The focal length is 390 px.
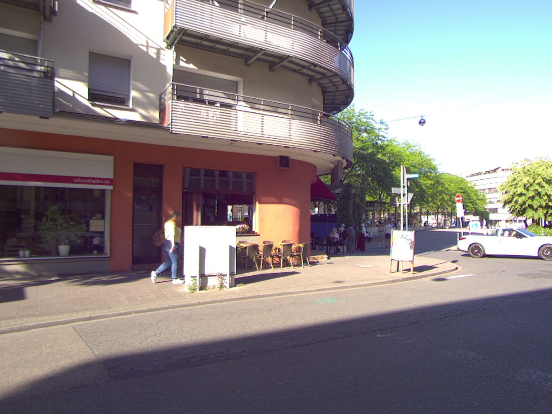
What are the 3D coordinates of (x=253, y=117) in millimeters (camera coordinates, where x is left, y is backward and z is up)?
(718, -12270, 2681)

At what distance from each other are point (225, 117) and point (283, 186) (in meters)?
3.75

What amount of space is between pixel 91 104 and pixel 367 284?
8.78 m

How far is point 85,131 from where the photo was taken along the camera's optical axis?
10.6 m

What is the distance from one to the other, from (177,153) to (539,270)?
12.1 m

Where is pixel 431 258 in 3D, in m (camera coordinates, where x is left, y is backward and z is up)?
(-6.48, -16.60, -2.07)

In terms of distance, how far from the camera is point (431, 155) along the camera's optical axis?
64368 millimetres

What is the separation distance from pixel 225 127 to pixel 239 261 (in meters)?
4.40

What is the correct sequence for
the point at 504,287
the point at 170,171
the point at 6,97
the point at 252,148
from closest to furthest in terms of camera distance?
the point at 6,97, the point at 504,287, the point at 170,171, the point at 252,148

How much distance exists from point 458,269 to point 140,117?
37.2 ft

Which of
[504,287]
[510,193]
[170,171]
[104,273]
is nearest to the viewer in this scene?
[504,287]

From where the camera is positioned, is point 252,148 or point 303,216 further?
point 303,216

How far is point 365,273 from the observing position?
1136cm

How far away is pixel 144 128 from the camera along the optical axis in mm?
10569

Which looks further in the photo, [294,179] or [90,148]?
[294,179]

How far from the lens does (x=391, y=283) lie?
10026 mm

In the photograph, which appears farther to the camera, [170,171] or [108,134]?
[170,171]

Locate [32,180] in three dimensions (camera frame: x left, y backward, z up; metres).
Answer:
(6.31, -9.99, 0.66)

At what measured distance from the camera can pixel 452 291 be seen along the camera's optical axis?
348 inches

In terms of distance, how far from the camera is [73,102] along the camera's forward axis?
1053 centimetres

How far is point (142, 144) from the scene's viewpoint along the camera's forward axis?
1163 centimetres

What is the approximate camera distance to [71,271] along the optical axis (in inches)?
415

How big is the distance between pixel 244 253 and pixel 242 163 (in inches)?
127
